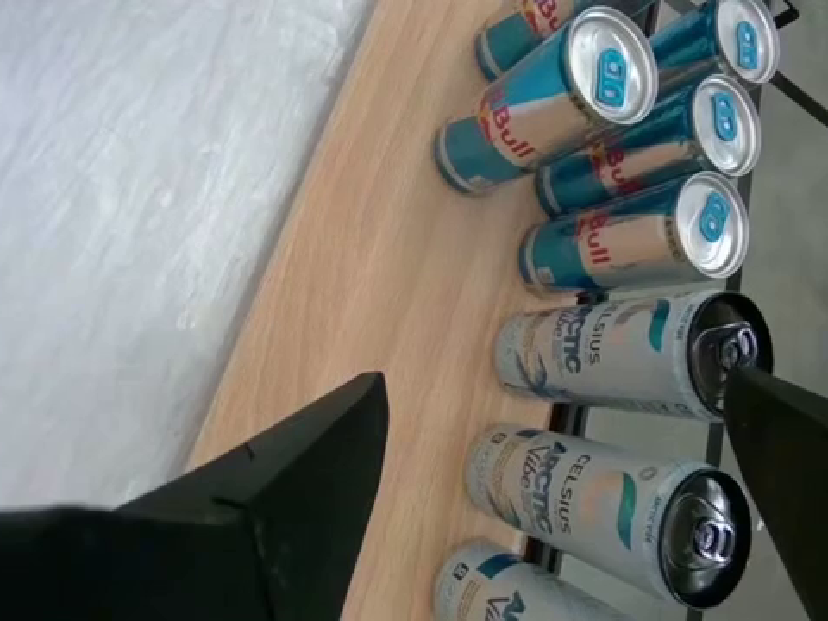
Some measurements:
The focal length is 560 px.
(1) hey, quick one: which side does the silver can near <630, 354> need to scoot toward to be centred horizontally in the picture?
Solution: left
(2) Is the silver can near <630, 354> too wide to fit between gripper fingers opened all the way to 2.9 cm? Yes or no?
Solution: Yes
(3) Where the silver-topped can near <664, 235> currently is, that's where the silver-and-blue can near <696, 137> should go; what's the move in the camera's left/right, up/down and forward/back directions? Answer in cm.
Solution: left 1.8, down 5.0 and back 0.8
